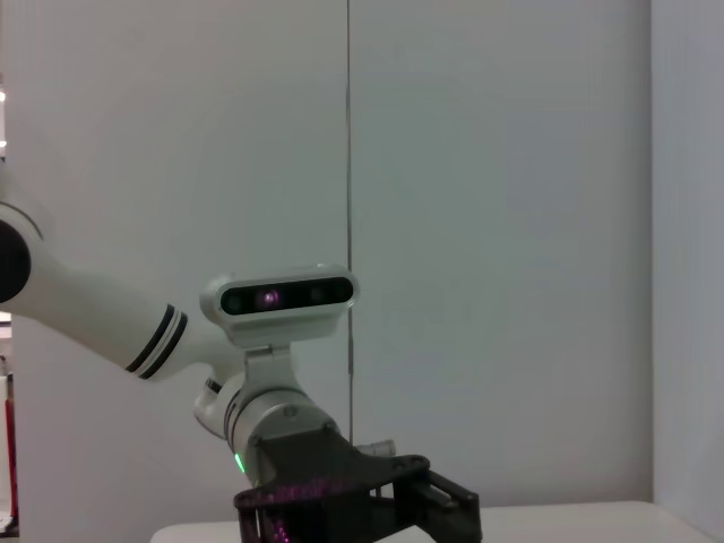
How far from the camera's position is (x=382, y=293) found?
0.77m

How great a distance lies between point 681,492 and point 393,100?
52.6cm

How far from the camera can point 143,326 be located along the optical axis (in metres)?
0.46

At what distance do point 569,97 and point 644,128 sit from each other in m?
0.09

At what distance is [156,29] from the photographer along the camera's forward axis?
0.72 meters

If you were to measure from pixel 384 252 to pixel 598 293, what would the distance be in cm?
25.4

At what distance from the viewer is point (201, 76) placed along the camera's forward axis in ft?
2.39

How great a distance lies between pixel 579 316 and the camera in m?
0.79

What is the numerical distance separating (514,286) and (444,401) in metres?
0.15

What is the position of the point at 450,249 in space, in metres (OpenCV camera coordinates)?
(0.092, -0.027, 0.772)

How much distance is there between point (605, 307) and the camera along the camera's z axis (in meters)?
0.80

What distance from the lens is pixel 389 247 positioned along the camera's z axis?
764 mm

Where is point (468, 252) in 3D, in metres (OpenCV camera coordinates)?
(0.112, -0.023, 0.774)

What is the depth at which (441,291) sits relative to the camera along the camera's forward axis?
2.542 ft

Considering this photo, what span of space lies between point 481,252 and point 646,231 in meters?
0.19

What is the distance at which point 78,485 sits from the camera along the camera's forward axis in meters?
0.74

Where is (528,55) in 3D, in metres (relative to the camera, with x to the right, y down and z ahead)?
(0.176, -0.241, 0.765)

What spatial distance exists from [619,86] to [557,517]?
1.582 feet
